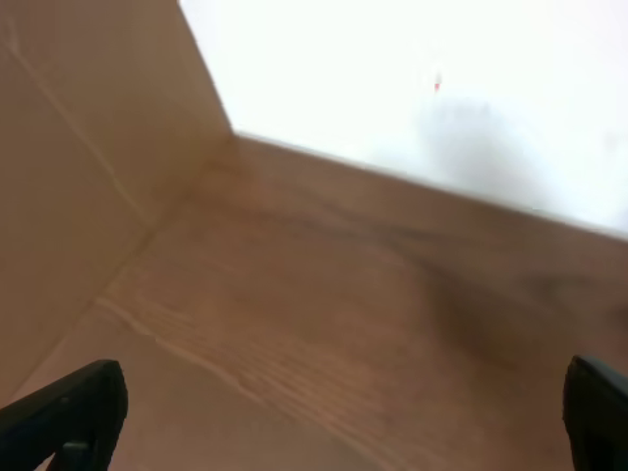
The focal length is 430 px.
| the beige panel at (22, 170) / the spot at (601, 436) distance | 536mm |
| the beige panel at (22, 170)/the spot at (601, 436) farther from lens | the beige panel at (22, 170) |
| Distance (the spot at (187, 211), the spot at (372, 135)) | 300mm |
| the spot at (459, 349) depth | 460mm |
| the spot at (372, 135) distance from lens | 583mm |
| camera range to the spot at (522, 25) | 380mm |
| lens-to-spot at (491, 314) distance | 477mm |
